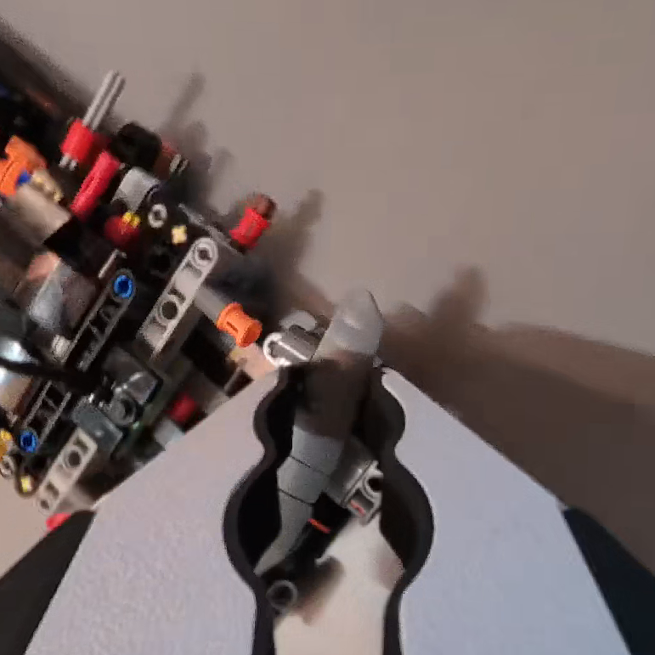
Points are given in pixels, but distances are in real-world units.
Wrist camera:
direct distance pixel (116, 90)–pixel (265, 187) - 4.4 centimetres
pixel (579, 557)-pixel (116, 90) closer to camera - Pixel (579, 557)
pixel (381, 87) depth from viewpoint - 18.0 centimetres
